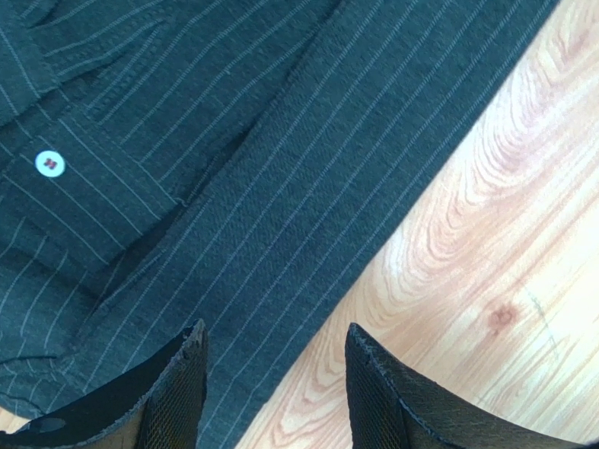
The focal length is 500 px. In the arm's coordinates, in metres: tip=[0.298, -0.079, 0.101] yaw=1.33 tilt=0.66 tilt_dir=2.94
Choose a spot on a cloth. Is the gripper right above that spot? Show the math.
Cloth: at (252, 119)
Where the gripper would land: (282, 276)
Gap right in the picture ≈ -0.013 m
Gap up in the picture ≈ 0.071 m
Picture right, in the arm's axes = (cos(yaw), sin(yaw)) = (cos(1.33), sin(1.33)) = (0.238, 0.971)
Picture up, in the arm's axes = (-sin(yaw), cos(yaw)) = (-0.971, 0.238)
Move = gap right × picture right + gap up × picture up = -0.013 × (0.238, 0.971) + 0.071 × (-0.971, 0.238) = (-0.072, 0.004) m
Target = tip + move = (0.298, -0.079) + (-0.072, 0.004) = (0.226, -0.075) m
Length of the move = √((-0.072)² + 0.004²) = 0.072 m
Lined up (within 0.02 m)? 0.072 ≥ 0.02, so no
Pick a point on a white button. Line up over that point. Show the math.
White button: at (49, 162)
Where the gripper would land: (282, 276)
Gap right in the picture ≈ -0.101 m
Gap up in the picture ≈ 0.052 m
Picture right, in the arm's axes = (cos(yaw), sin(yaw)) = (cos(1.33), sin(1.33)) = (0.238, 0.971)
Picture up, in the arm's axes = (-sin(yaw), cos(yaw)) = (-0.971, 0.238)
Move = gap right × picture right + gap up × picture up = -0.101 × (0.238, 0.971) + 0.052 × (-0.971, 0.238) = (-0.075, -0.086) m
Target = tip + move = (0.298, -0.079) + (-0.075, -0.086) = (0.223, -0.165) m
Length of the move = √((-0.075)² + (-0.086)²) = 0.114 m
Lined up before moving (within 0.02 m)? 0.114 ≥ 0.02, so no
